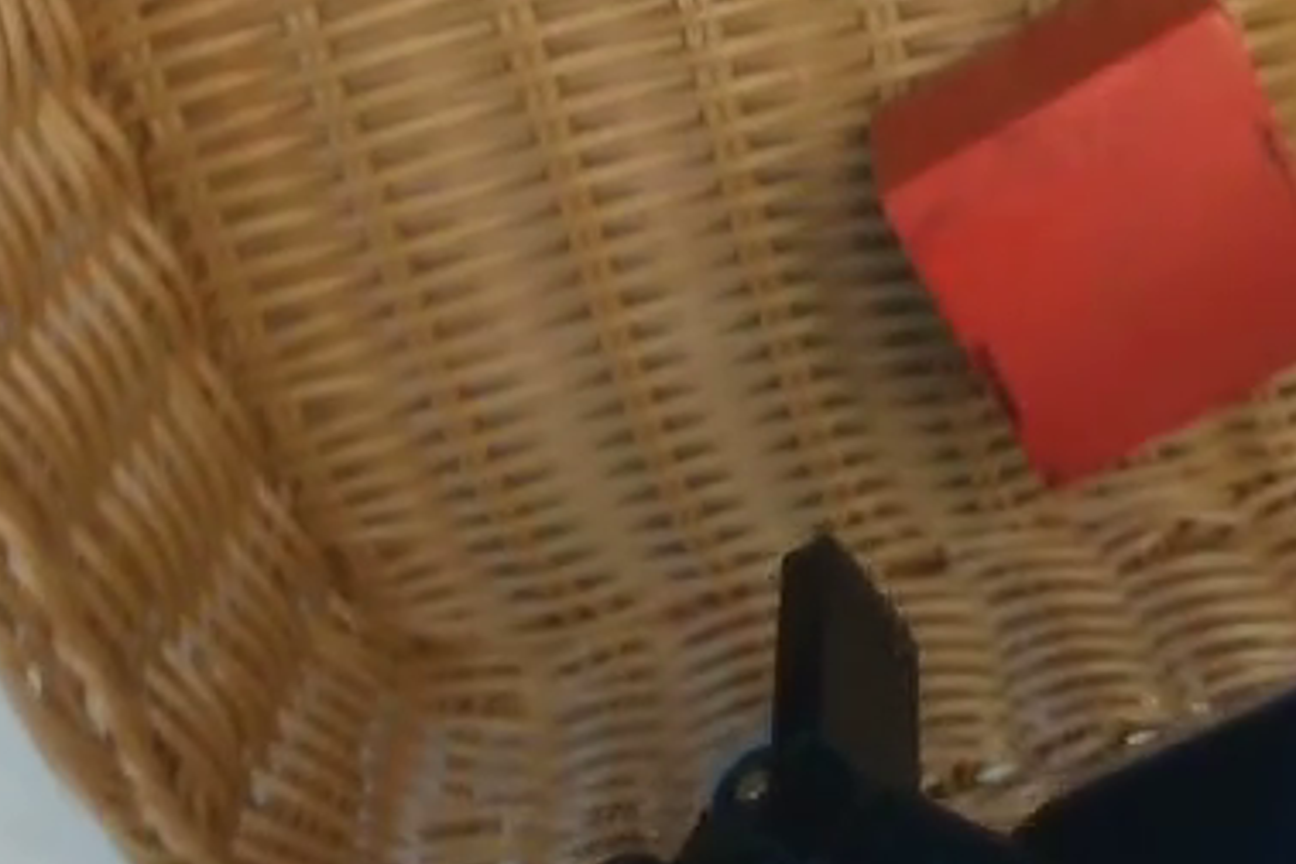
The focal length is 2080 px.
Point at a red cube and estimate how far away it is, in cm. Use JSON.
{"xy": [1112, 231], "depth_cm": 28.0}
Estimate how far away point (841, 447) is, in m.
0.34
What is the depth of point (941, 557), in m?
0.35
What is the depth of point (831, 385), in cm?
34.0
